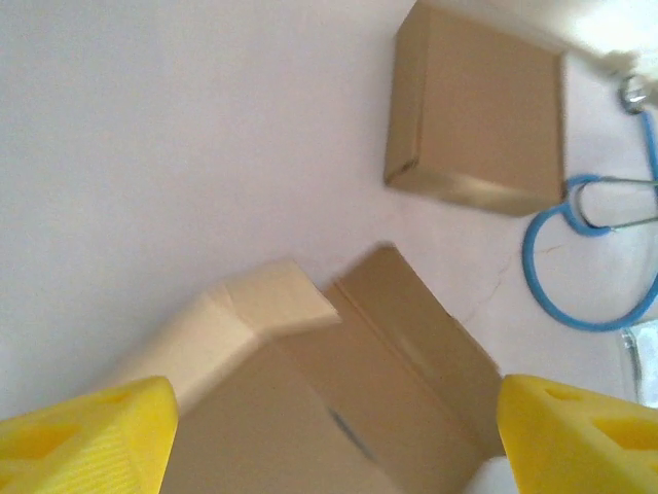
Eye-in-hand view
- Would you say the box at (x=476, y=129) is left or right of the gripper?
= right
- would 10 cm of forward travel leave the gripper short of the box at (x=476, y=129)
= Yes
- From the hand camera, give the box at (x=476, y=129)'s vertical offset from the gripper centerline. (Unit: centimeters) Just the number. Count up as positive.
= +1.5
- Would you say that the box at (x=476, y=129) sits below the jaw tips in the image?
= No
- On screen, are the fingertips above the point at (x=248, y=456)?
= Yes
